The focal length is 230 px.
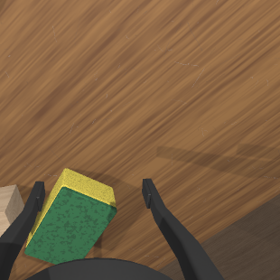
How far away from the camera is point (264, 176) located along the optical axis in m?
0.33

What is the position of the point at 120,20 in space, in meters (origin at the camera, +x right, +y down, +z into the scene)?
(-0.020, -0.113, 0.206)

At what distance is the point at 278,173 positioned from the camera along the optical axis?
1.102 ft

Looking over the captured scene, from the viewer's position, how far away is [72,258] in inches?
10.78

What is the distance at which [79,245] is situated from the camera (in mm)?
267

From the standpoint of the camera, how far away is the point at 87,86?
0.743 feet

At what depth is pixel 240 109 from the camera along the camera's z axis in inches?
11.07

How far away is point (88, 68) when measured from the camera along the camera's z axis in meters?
0.22

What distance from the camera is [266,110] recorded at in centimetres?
28.9

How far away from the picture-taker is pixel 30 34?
0.19m

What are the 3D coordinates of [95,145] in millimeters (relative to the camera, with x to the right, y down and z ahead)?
(-54, 6, 259)
